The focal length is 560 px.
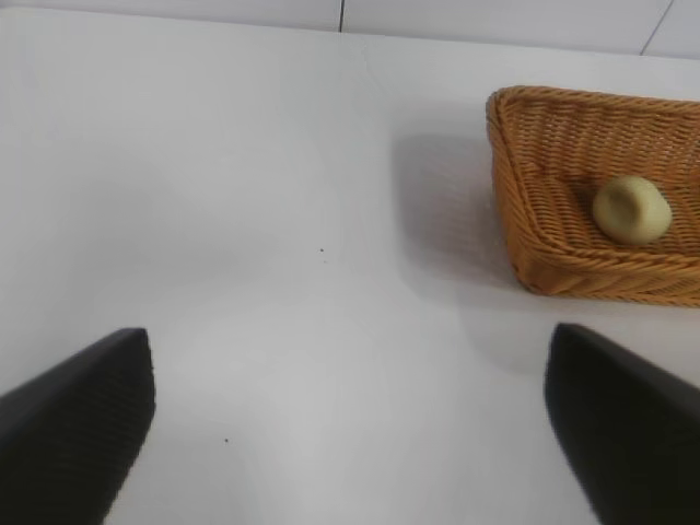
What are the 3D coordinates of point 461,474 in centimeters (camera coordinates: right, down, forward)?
(6.7, 14.7, 36.7)

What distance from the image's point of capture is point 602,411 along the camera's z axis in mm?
102

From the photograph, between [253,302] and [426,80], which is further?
[426,80]

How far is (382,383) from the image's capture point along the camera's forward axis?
0.400 metres

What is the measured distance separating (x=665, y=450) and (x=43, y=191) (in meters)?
0.502

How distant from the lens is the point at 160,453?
35.4cm

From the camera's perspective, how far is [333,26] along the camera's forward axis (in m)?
0.685

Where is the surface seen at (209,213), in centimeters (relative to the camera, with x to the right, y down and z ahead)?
(-12.5, -2.9, 48.0)

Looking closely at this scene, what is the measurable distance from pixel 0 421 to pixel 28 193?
0.455m

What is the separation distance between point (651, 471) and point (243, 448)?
1.025 ft

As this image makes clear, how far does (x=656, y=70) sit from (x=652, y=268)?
0.446 m

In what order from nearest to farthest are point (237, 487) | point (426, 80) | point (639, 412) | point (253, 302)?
point (639, 412)
point (237, 487)
point (253, 302)
point (426, 80)

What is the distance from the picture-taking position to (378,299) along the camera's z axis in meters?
0.445

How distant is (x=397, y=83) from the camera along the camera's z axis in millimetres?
628

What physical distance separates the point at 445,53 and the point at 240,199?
336 millimetres

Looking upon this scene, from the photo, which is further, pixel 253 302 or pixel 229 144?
pixel 229 144

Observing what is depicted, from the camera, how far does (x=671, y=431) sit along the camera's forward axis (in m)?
0.082

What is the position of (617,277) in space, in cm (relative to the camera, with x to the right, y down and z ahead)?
(17.9, 2.0, 39.1)

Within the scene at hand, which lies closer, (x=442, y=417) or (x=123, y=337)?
(x=123, y=337)

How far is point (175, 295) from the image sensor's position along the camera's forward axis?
425 millimetres

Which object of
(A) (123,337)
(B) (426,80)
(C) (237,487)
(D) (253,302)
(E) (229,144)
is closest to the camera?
(A) (123,337)

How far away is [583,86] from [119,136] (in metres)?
0.512

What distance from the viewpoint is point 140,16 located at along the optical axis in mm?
649
